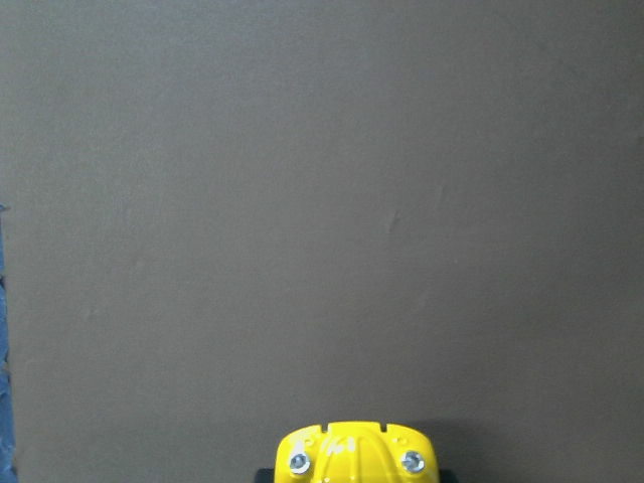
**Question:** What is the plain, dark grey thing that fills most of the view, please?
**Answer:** A flat surface

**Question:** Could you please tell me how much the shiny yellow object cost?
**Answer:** I'm sorry, but its price can't be told from the photo.

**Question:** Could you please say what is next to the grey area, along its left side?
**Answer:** A ragged blue strip

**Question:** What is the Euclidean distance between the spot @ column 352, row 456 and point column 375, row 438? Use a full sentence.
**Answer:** The distance separating the spot @ column 352, row 456 and point column 375, row 438 is roughly 0.8 centimetres.

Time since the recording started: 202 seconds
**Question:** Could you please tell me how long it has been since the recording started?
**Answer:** It has been 202 seconds since the recording started.

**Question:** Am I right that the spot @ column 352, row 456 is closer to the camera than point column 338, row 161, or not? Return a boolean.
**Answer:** True

